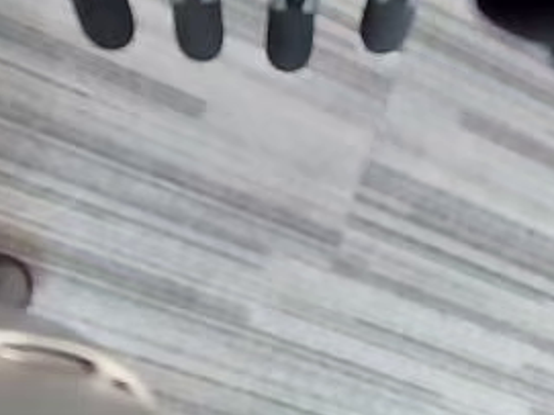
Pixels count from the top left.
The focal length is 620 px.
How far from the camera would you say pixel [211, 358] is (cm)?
56.8 cm
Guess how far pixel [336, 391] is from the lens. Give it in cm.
60.1 cm
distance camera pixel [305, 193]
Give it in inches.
23.5 in
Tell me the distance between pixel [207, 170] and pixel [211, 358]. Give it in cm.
17.1 cm
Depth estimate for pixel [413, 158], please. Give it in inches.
24.9 in
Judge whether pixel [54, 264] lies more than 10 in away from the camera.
yes
